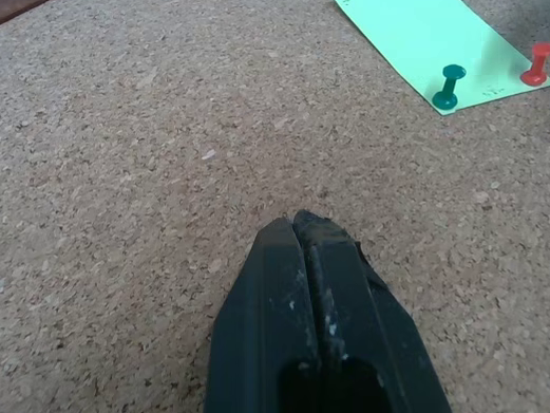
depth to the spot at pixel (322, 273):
0.069 m.
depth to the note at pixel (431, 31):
0.165 m.
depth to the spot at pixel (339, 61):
0.150 m.
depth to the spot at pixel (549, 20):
0.174 m.
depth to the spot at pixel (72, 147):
0.120 m.
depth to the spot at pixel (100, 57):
0.145 m.
